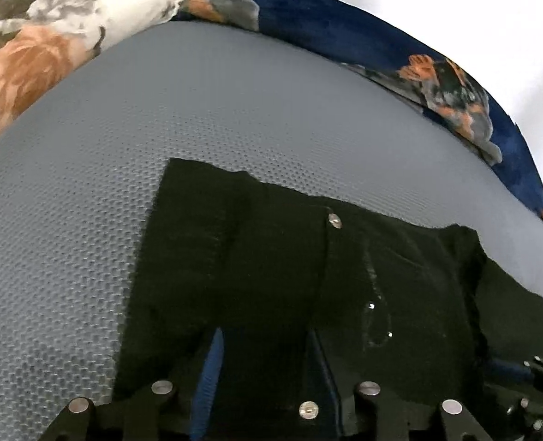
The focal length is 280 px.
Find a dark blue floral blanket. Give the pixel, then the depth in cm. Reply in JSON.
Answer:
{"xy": [424, 67], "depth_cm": 39.1}

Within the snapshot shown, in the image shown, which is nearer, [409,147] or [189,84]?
[189,84]

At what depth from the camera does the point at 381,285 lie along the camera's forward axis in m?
0.183

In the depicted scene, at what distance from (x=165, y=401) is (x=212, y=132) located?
0.233 meters

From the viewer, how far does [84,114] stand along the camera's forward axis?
0.223 metres

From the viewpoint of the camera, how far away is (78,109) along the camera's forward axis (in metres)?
0.225

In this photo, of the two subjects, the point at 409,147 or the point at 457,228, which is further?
the point at 409,147

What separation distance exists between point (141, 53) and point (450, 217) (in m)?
0.451

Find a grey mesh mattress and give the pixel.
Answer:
(55, 247)

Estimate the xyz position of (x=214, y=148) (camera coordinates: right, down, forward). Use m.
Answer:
(-0.050, -0.065, 0.243)

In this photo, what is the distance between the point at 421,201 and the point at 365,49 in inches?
11.18

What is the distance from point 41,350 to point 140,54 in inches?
13.94

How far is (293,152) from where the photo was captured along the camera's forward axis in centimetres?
26.9

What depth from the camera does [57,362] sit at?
11.8 centimetres

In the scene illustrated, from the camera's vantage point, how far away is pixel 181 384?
74 mm

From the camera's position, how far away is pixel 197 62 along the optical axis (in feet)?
1.043

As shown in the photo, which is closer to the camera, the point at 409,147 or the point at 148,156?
the point at 148,156

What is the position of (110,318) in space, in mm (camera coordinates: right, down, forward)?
(-99, 57, 145)

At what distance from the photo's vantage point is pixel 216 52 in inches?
13.59
